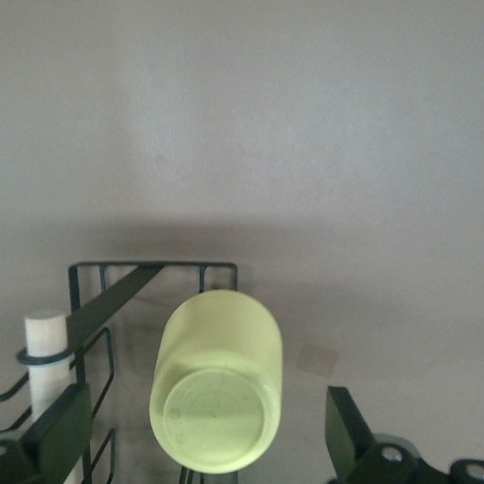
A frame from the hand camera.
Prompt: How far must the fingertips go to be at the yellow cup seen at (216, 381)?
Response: 0.7 centimeters

